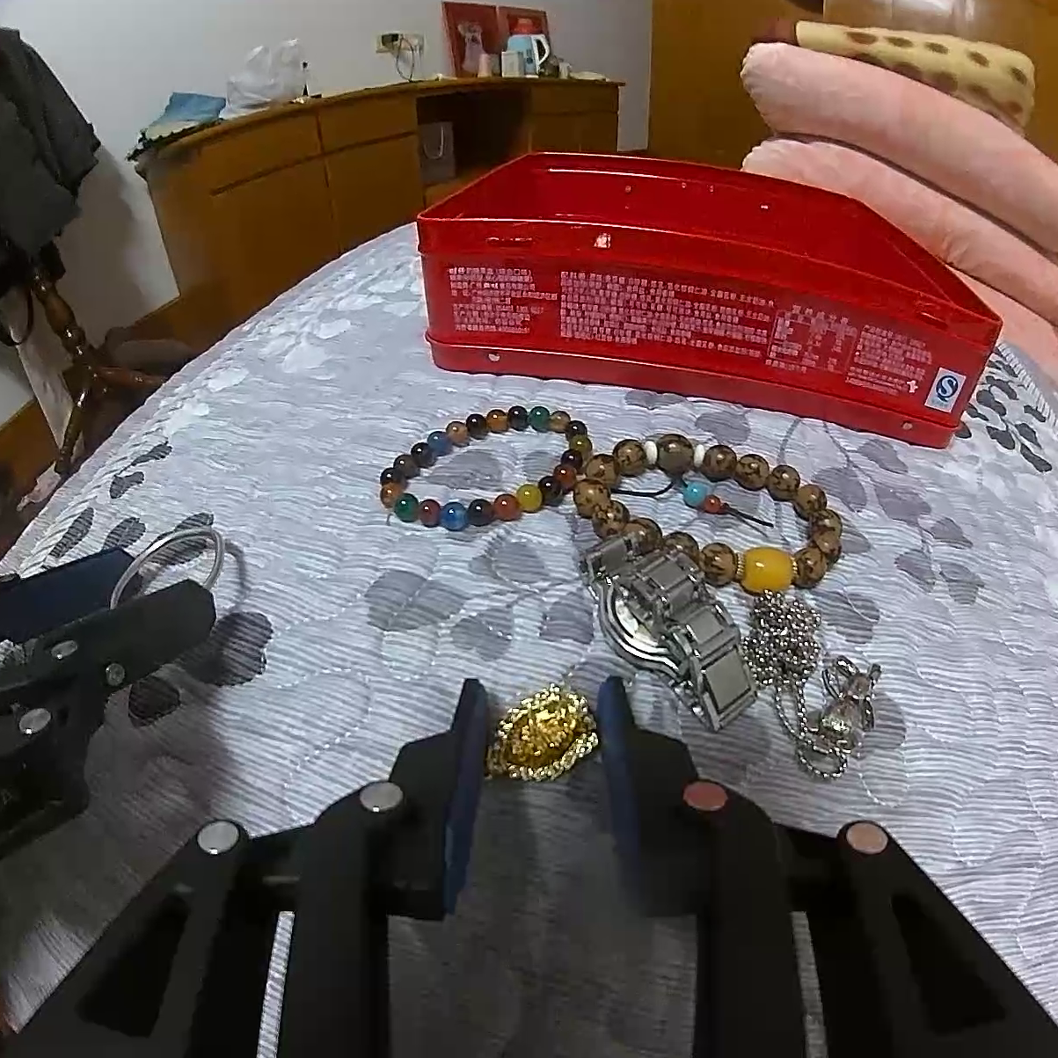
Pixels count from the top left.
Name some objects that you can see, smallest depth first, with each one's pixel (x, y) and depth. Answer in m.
1. silver wristwatch: [657, 609]; 0.122 m
2. silver chain necklace: [782, 645]; 0.126 m
3. colorful bead bracelet: [759, 570]; 0.140 m
4. red metal box: [651, 273]; 0.171 m
5. wooden desk: [247, 207]; 1.055 m

